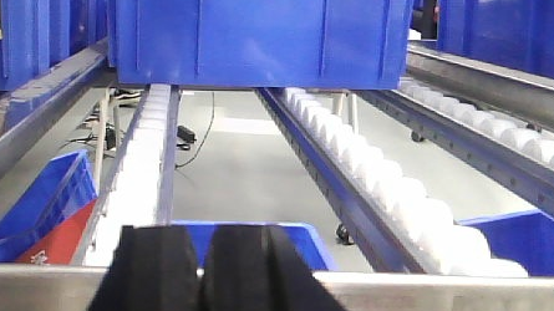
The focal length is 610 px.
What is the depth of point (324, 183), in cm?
46.4
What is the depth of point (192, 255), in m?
0.10
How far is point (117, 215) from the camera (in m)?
0.29
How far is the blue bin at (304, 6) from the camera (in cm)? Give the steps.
True size: about 33.2 cm
Opposite edges: (108, 2), (411, 9)
Size in pixels = sqrt((411 - 108)^2 + (9 - 2)^2) = 303 px
Distance = focal length * true size / size in pixels = 610 * 33.2 / 303 = 66.8 cm
